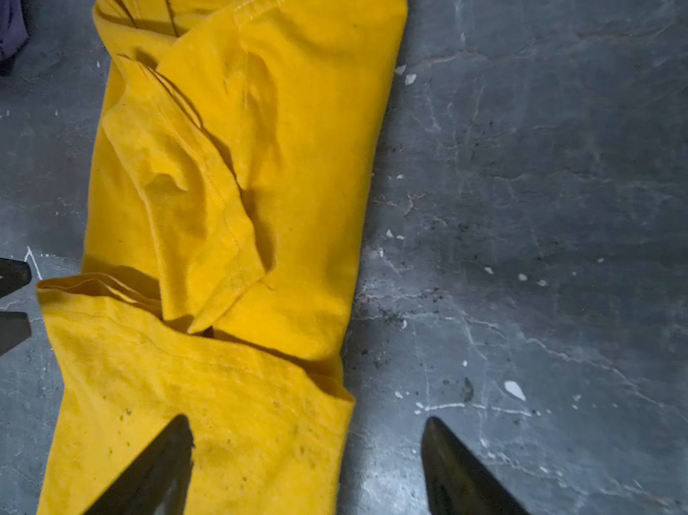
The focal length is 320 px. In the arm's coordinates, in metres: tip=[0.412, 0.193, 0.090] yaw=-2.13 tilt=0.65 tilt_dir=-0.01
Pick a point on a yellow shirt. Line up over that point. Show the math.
Yellow shirt: pixel (197, 322)
Where the gripper would land: (370, 362)
Gap right in the picture ≈ -0.092 m
Gap up in the picture ≈ 0.017 m
Picture right, in the arm's axes = (cos(yaw), sin(yaw)) = (cos(-2.13), sin(-2.13)) = (-0.531, -0.848)
Picture up, in the arm's axes = (-sin(yaw), cos(yaw)) = (0.848, -0.531)
Move = gap right · picture right + gap up · picture up = -0.092 · (-0.531, -0.848) + 0.017 · (0.848, -0.531) = (0.063, 0.069) m
Target = tip + move = (0.412, 0.193) + (0.063, 0.069) = (0.475, 0.262) m
Length of the move = √(0.063² + 0.069²) = 0.093 m
Lined up before moving (within 0.02 m)? 0.093 ≥ 0.02, so no
